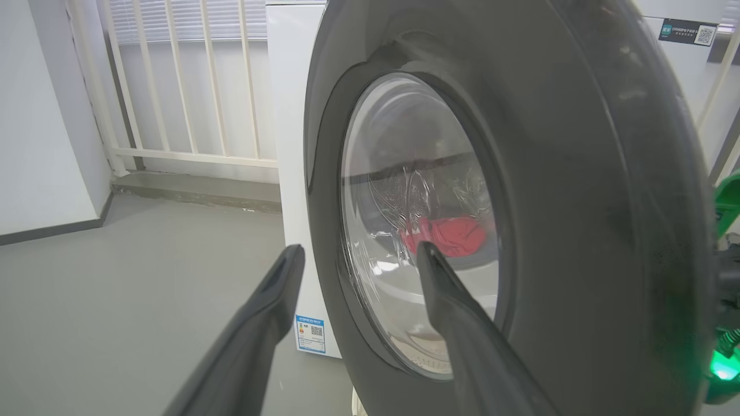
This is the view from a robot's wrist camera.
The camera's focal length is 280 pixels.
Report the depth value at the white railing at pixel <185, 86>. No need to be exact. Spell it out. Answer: one hundred forty-six centimetres
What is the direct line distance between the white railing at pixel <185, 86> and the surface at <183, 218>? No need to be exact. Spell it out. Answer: seventy centimetres
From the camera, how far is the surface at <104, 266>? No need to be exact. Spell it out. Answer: one hundred five centimetres
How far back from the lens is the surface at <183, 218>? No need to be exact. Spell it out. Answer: one hundred forty-four centimetres
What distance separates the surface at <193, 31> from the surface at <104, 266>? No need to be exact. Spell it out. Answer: one hundred fourteen centimetres
